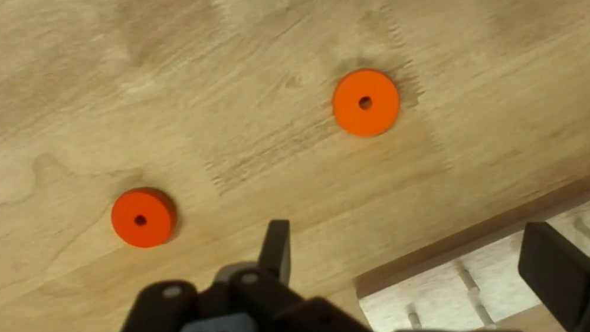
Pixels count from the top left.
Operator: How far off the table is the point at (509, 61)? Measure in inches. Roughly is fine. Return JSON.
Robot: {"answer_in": 0}
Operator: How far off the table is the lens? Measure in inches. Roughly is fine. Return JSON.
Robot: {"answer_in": 10}
